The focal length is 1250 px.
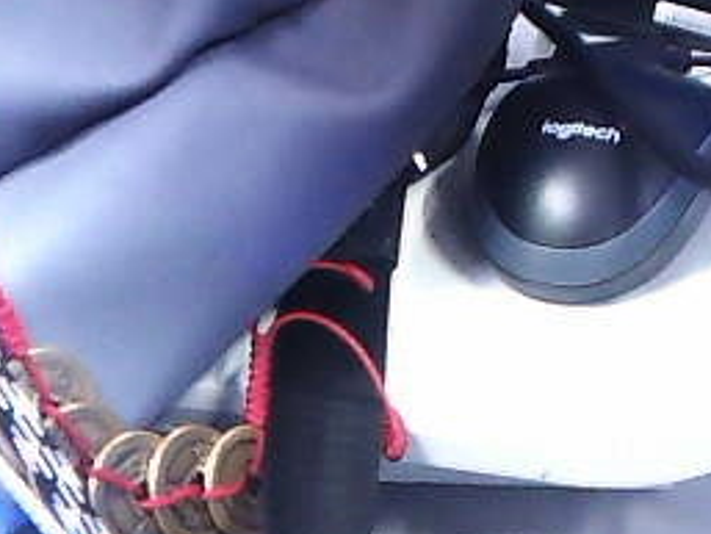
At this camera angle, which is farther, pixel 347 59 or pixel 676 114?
pixel 676 114

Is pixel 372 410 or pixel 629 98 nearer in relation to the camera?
pixel 372 410

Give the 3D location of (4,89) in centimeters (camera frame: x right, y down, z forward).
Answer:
(-7.1, -3.6, 25.3)

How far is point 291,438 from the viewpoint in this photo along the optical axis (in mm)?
264

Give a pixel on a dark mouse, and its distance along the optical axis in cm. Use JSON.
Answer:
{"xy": [601, 181], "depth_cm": 32.0}

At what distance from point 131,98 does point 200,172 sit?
2.1cm

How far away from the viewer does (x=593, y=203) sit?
1.044 feet

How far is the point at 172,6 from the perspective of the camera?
26.4 centimetres

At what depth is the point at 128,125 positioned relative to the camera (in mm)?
258

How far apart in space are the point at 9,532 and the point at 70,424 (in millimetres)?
24

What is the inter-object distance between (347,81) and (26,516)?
4.43 inches

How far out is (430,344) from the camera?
12.45 inches

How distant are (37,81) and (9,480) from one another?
3.23 inches

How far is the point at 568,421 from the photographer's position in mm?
294

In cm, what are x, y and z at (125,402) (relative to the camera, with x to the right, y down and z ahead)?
(-4.5, 2.7, 24.9)

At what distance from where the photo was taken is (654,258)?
12.69 inches

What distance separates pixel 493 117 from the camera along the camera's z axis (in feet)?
1.136
